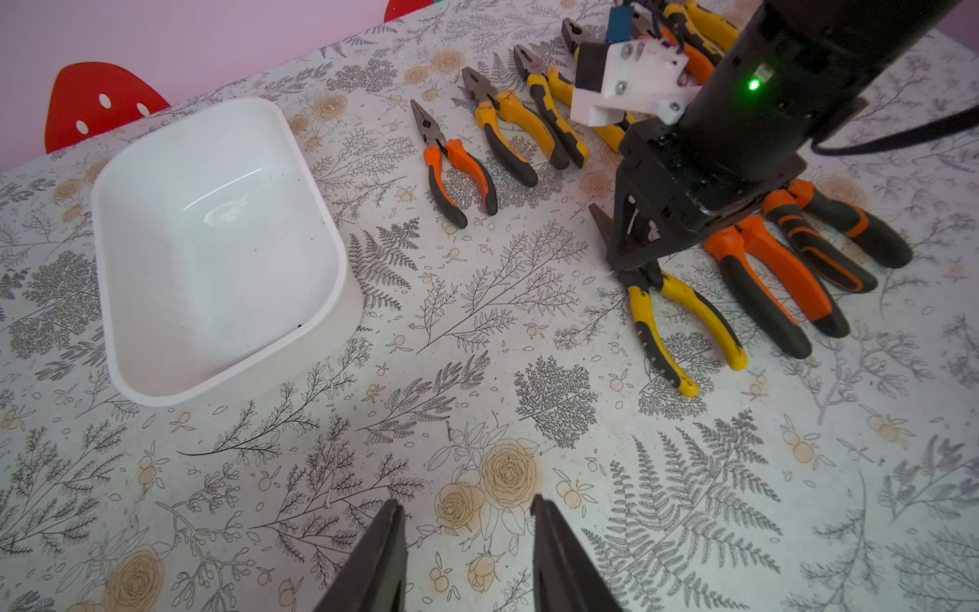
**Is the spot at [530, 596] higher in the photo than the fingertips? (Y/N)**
N

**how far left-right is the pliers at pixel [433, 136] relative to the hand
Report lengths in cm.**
left: 4.2 cm

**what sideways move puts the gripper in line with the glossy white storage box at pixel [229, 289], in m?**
left: 0.213 m

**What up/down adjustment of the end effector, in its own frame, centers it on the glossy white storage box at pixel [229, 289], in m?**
down: 0.025 m

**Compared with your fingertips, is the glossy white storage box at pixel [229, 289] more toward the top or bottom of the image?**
top

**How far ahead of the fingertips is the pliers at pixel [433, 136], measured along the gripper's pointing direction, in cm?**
30.2 cm

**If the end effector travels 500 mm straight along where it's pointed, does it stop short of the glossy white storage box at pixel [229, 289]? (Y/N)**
N

